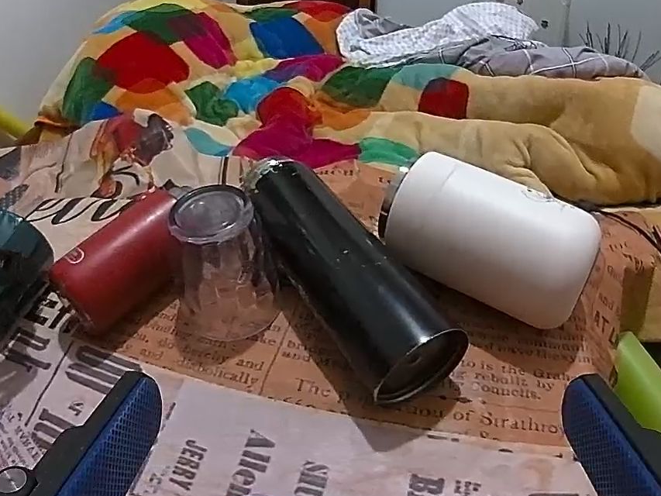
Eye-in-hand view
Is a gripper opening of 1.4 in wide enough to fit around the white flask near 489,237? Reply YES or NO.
NO.

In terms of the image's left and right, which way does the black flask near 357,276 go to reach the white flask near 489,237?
Right.

